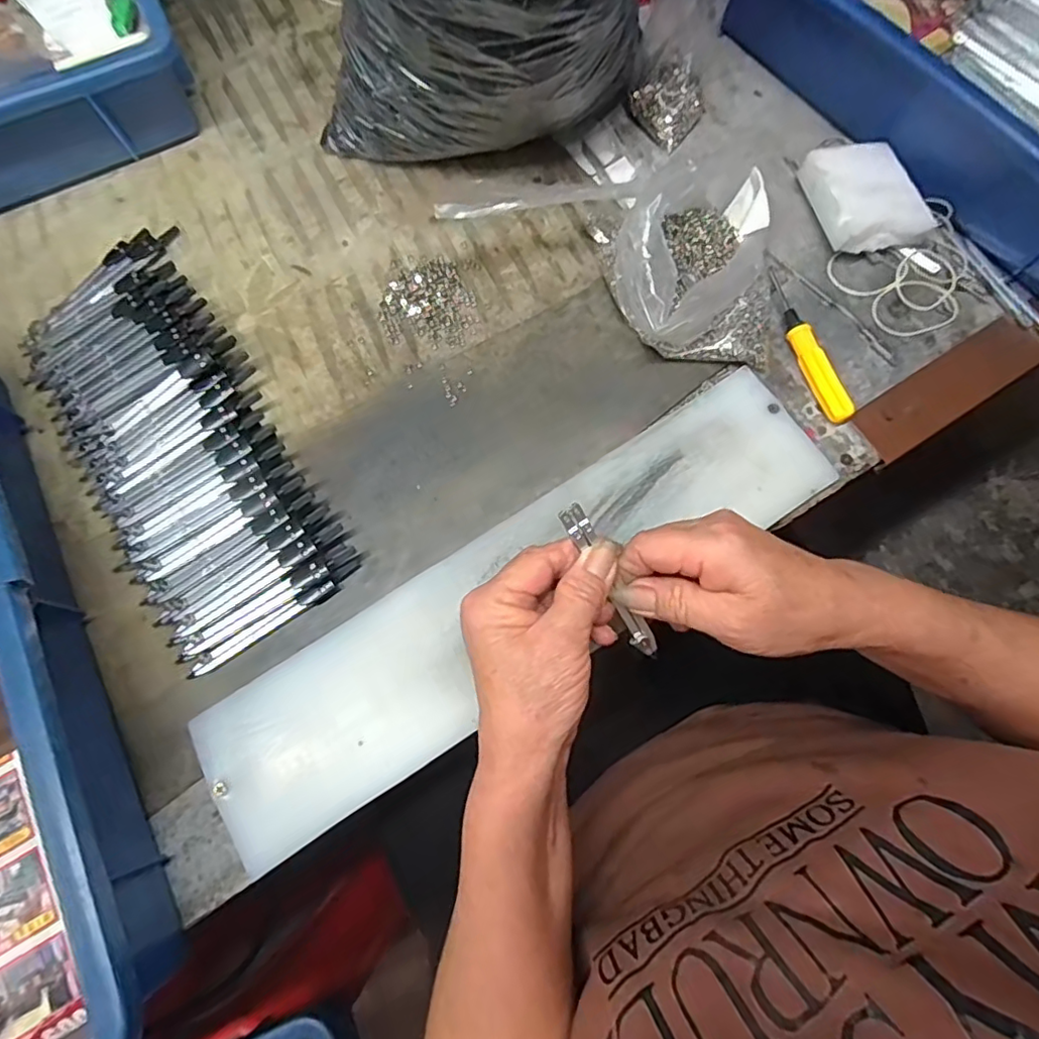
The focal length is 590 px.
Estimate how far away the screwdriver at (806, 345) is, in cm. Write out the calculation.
Edges: (768, 267), (851, 419)
True size across the line of sight ~ 11.5 cm
Size in pixels = sqrt((851 - 768)**2 + (419 - 267)**2) = 173 px
Distance from the camera = focal length * true size / size in pixels = 590 * 11.5 / 173 = 39.2 cm
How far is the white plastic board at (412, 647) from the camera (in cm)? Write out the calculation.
Edges: (215, 806), (793, 418)
True size across the line of sight ~ 41.3 cm
Size in pixels = sqrt((793 - 215)**2 + (806 - 418)**2) = 696 px
Distance from the camera = focal length * true size / size in pixels = 590 * 41.3 / 696 = 35.0 cm
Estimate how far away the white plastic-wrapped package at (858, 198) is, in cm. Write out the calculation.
Edges: (836, 145), (889, 248)
True size across the line of sight ~ 8.2 cm
Size in pixels = sqrt((889 - 836)**2 + (248 - 145)**2) = 116 px
Distance from the camera = focal length * true size / size in pixels = 590 * 8.2 / 116 = 41.7 cm
